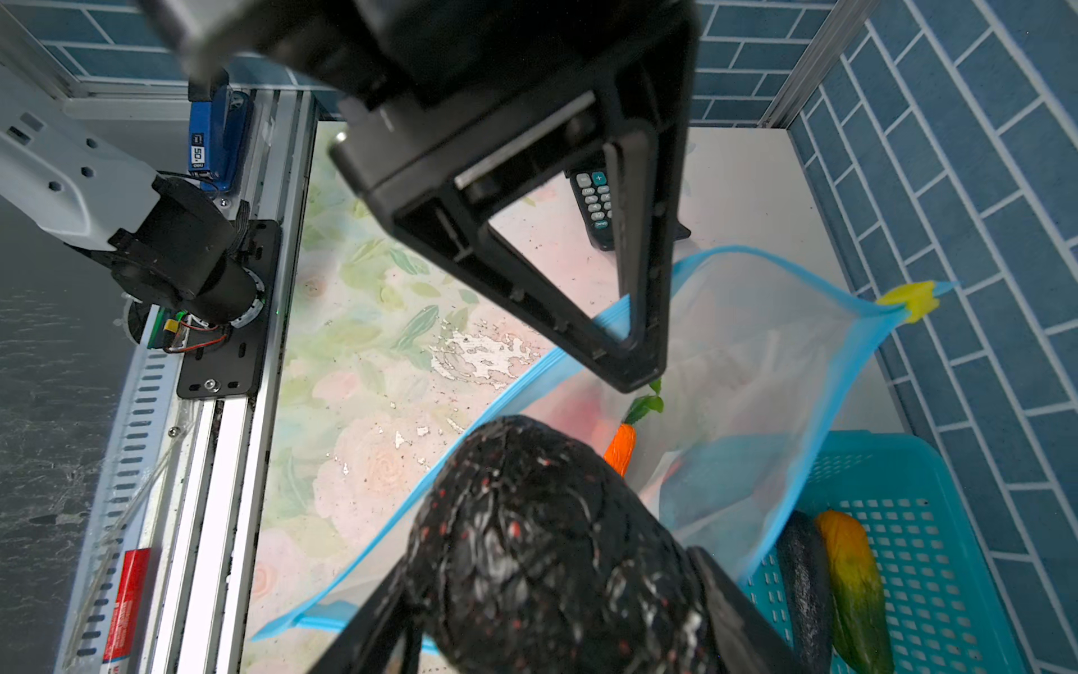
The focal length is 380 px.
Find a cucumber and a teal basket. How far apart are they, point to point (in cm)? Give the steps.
Cucumber: pixel (803, 553), depth ~ 35.9 cm
Teal basket: pixel (881, 478), depth ~ 36.1 cm
Gap in the image plane ~ 10.1 cm
Depth gap = 36.1 - 35.9 = 0.2 cm
Straight-line distance = sqrt(gap in the image plane**2 + depth gap**2) = sqrt(10.1**2 + 0.2**2) = 10.1 cm
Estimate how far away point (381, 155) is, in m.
0.062
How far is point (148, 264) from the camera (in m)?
0.279
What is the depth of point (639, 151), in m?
0.075
